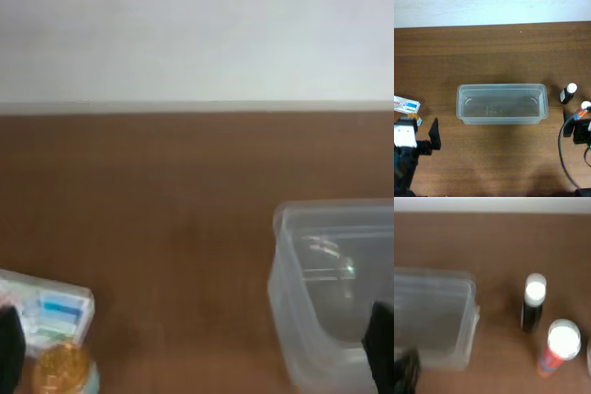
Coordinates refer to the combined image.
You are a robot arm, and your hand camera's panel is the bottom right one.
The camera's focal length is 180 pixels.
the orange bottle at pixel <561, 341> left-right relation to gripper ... right
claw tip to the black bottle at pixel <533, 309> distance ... 7.0 in
